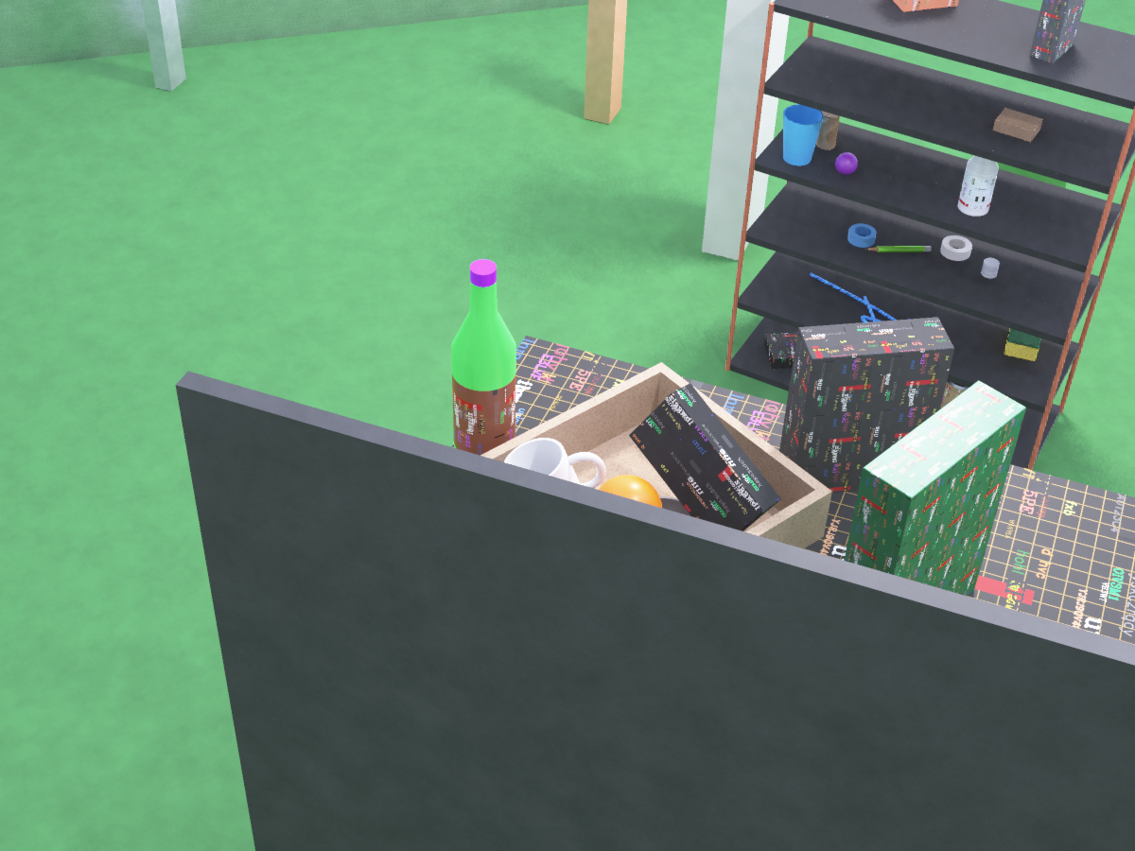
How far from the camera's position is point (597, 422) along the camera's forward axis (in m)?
2.02

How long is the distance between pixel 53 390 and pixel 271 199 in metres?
0.76

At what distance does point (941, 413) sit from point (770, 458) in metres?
0.30

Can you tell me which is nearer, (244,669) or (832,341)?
(244,669)

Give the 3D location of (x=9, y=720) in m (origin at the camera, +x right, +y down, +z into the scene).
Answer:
(-0.884, 0.469, 2.567)

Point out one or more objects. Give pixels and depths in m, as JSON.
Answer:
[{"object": "box", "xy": [861, 393], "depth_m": 1.898}]

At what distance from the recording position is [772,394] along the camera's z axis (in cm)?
322.3

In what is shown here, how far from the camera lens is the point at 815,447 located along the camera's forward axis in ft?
6.38

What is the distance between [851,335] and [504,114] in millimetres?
2268

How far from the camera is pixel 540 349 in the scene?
7.213ft

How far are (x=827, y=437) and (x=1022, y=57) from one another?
1.02m

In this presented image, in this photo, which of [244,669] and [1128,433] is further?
[1128,433]

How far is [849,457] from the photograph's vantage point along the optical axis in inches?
77.35

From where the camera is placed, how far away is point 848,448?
1.96 metres

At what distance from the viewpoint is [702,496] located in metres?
1.89

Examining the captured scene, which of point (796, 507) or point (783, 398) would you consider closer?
point (796, 507)

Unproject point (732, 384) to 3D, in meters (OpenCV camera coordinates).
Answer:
(0.331, -0.082, 3.244)

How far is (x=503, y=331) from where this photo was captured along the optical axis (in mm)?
1876
